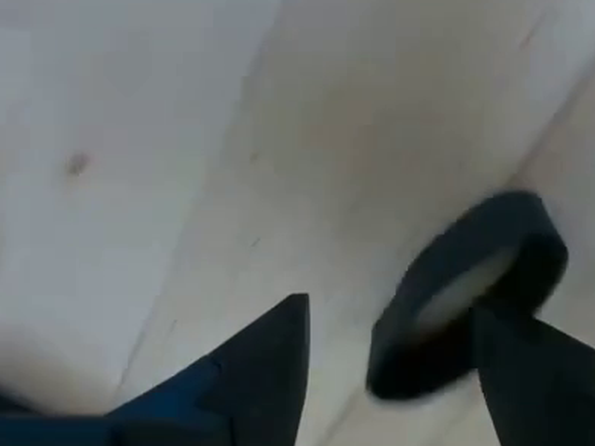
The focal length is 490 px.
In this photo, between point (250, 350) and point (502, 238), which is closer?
point (250, 350)

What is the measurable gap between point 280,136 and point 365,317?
51 mm

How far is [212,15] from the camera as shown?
108 millimetres

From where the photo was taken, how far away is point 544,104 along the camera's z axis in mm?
95

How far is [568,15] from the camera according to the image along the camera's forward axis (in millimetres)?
88

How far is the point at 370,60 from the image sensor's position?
0.102m

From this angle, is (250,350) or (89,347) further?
(89,347)

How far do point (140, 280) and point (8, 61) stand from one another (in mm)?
63

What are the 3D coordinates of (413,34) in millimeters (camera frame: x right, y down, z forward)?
(23, -38, 98)

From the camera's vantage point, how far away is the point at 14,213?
0.146 meters

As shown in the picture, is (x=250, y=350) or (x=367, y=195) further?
(x=367, y=195)

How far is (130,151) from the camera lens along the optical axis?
127 mm

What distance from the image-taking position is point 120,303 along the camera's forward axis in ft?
0.487

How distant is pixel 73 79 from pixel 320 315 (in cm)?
8.3

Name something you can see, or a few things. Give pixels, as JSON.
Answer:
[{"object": "black band", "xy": [469, 293]}]

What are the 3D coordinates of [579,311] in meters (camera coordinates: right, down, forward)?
(0.067, 0.021, 0.110)

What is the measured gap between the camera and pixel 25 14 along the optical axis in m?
0.120
